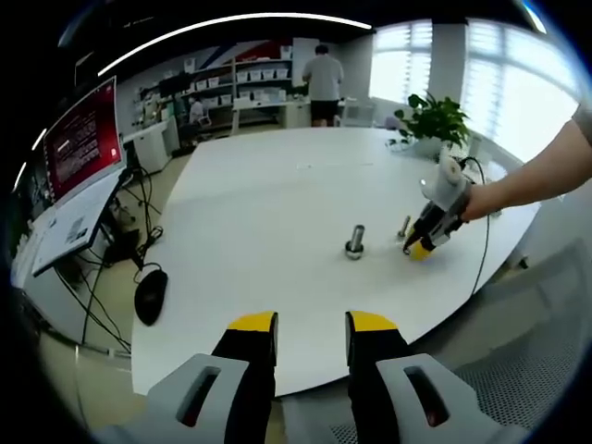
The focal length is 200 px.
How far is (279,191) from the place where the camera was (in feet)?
1.731

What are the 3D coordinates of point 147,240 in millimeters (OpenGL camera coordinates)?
(-392, -37, -360)

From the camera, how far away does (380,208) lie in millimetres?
479

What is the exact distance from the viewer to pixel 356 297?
295 millimetres

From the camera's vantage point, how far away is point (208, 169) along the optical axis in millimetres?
656

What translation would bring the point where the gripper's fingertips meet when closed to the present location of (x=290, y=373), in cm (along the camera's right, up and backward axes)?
(-2.0, -14.2, -7.9)

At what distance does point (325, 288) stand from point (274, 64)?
533.4 cm

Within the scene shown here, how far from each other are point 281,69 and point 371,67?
220.3cm

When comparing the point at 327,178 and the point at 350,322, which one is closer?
the point at 350,322

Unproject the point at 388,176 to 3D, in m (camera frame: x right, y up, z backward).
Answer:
(0.279, 0.173, -0.632)

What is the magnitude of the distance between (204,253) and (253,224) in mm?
128

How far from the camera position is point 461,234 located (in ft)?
1.344

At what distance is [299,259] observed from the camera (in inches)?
13.91

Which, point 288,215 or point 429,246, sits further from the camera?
point 288,215

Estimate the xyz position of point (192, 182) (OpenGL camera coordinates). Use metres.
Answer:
(-0.397, 0.149, -0.582)

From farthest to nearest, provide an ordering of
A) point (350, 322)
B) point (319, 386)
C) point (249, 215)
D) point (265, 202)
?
point (265, 202) → point (249, 215) → point (319, 386) → point (350, 322)

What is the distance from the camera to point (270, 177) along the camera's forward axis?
595 mm

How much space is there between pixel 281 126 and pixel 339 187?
3514 millimetres

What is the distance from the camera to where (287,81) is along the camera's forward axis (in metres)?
3.956

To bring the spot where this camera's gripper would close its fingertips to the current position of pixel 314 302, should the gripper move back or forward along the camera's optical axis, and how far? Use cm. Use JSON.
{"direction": "forward", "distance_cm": 16.3}

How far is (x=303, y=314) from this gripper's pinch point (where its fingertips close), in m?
0.169

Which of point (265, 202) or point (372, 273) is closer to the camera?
point (372, 273)

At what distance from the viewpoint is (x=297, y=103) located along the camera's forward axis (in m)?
2.490

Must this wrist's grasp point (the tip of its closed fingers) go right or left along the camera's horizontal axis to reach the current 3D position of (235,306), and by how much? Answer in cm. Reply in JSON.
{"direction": "left", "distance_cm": 11.2}

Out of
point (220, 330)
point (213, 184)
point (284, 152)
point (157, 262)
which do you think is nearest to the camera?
point (220, 330)

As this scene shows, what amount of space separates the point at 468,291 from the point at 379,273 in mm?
206

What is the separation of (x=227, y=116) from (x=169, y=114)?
179.6 centimetres
